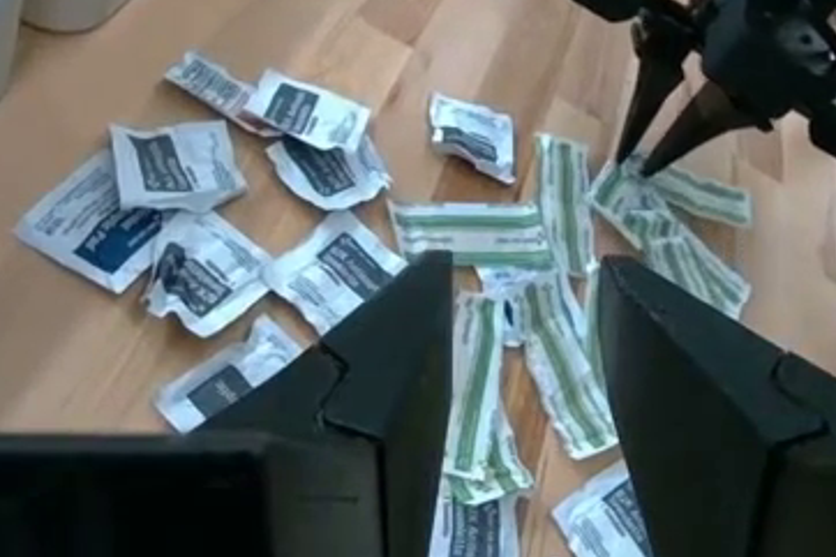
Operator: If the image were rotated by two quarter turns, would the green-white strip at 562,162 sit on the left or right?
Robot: left
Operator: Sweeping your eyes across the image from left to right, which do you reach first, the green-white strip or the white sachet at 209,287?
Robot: the white sachet
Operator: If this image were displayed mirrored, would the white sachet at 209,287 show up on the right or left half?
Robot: right
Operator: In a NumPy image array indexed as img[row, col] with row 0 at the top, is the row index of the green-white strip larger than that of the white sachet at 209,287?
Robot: no
